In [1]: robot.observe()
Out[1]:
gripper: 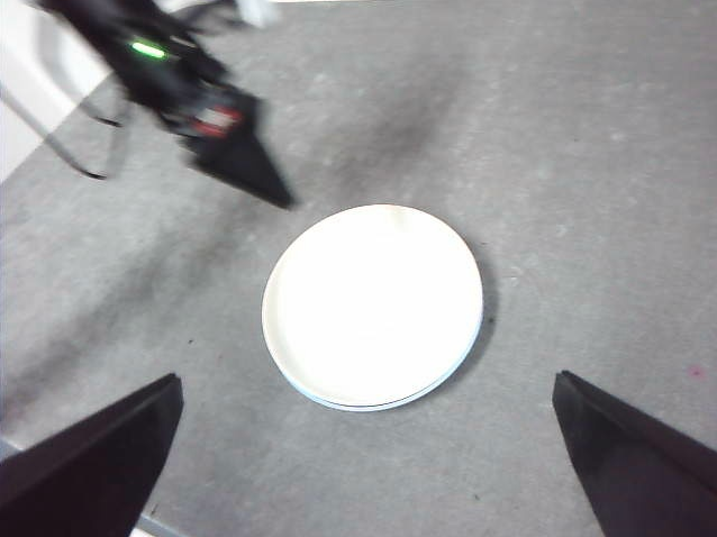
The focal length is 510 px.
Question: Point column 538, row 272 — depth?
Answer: Approximately 18.5 inches.

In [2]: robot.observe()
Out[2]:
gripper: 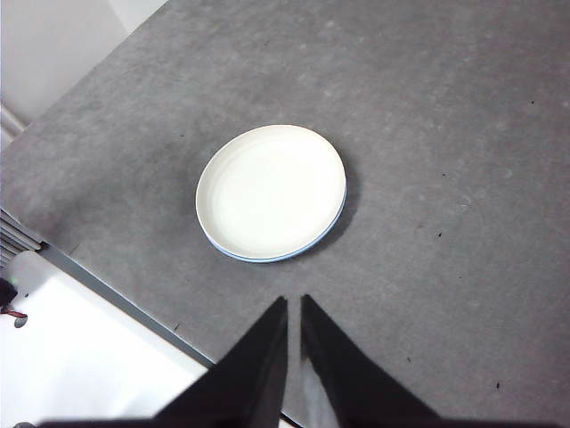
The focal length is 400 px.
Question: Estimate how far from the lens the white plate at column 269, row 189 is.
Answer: Approximately 21.6 inches.

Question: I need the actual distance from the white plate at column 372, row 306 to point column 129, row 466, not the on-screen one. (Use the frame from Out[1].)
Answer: Approximately 15.2 inches.

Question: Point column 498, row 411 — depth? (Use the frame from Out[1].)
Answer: Approximately 16.1 inches.

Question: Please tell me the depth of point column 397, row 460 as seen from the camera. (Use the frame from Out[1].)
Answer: Approximately 16.0 inches.

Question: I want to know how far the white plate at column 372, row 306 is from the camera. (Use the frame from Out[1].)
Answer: Approximately 19.0 inches.

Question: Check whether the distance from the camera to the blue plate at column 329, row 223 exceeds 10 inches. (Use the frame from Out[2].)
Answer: Yes.

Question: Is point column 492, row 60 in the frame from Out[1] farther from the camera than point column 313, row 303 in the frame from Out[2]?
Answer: Yes.

